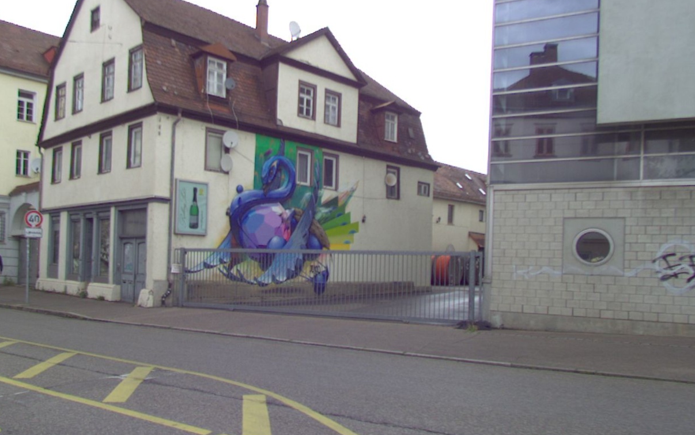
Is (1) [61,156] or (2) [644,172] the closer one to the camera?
(2) [644,172]

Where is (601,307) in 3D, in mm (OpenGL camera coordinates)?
(6136, -2156, -14760)

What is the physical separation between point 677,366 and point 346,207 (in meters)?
16.9

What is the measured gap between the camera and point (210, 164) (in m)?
20.9

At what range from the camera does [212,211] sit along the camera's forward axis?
20.6 meters

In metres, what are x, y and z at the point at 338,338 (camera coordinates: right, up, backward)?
(-0.23, -2.75, -13.36)

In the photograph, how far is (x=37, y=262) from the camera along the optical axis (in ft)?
95.8

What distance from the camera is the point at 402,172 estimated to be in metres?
29.1

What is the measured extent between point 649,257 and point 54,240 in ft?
73.3

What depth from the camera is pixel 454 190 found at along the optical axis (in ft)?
172

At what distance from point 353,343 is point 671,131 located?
9001mm

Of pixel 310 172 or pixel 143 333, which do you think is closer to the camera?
pixel 143 333

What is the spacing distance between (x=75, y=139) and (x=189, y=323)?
11.6m

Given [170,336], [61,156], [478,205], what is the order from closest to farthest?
[170,336]
[61,156]
[478,205]

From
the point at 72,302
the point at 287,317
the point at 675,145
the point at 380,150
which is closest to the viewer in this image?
the point at 675,145

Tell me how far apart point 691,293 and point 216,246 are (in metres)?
14.2

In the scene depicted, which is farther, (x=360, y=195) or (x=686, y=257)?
(x=360, y=195)

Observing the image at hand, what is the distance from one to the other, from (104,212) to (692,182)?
18556mm

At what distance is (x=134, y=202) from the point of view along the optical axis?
19.7 meters

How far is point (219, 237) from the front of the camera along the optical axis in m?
20.8

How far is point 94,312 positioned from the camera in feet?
59.0

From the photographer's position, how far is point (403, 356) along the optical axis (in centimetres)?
1109

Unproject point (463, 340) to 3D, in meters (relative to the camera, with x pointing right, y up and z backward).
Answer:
(2.63, -2.75, -13.47)
